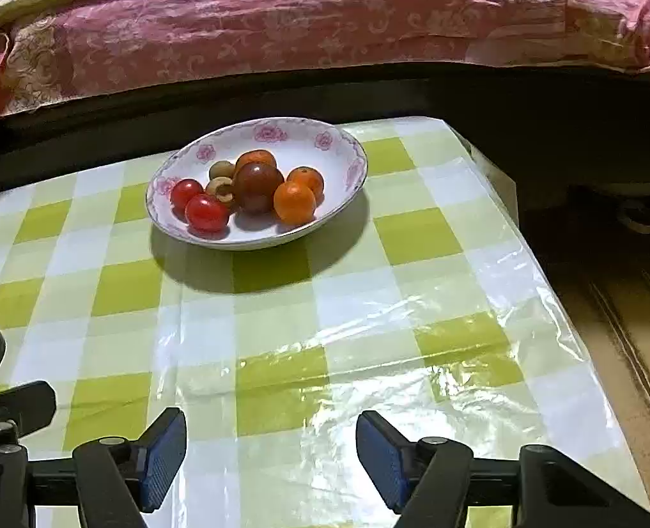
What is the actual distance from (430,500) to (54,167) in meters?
0.531

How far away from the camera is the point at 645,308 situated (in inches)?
24.67

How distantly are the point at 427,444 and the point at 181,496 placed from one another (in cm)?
17.9

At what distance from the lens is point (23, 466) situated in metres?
0.068

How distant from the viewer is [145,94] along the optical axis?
45.1 centimetres

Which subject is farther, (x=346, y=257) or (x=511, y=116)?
(x=511, y=116)

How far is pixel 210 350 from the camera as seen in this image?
0.293 meters

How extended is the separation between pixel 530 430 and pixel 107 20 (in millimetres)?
511

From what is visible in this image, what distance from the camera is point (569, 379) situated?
248 millimetres

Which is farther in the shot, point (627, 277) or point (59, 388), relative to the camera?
point (627, 277)

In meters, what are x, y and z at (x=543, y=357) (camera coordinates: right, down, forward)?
(0.134, 0.054, 0.262)

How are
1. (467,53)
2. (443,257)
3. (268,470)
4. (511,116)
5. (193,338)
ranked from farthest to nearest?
(511,116), (467,53), (443,257), (193,338), (268,470)

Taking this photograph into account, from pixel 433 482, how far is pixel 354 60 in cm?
44.9

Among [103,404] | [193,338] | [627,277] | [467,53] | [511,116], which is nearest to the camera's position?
[103,404]

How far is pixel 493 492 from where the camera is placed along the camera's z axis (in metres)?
0.084

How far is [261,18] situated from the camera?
419 mm

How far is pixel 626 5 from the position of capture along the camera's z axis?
16.85 inches

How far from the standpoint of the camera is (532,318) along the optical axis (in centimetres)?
28.3

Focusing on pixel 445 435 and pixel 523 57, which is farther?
pixel 523 57

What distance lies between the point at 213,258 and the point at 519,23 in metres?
0.400

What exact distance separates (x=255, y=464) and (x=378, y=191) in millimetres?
250

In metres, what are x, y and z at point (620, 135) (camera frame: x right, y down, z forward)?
(0.388, -0.173, 0.516)

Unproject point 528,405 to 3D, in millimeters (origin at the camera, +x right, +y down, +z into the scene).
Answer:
(117, 77, 242)
